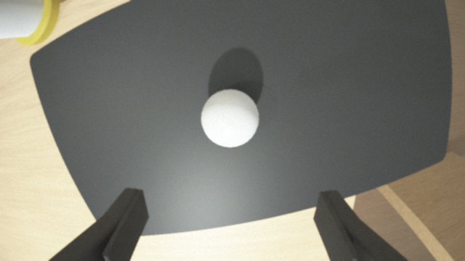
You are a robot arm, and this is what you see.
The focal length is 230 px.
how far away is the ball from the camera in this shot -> Roughly 201mm
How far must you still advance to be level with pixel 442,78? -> Roughly 173mm
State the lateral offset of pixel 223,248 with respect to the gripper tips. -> 14mm left
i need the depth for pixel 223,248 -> Roughly 330mm
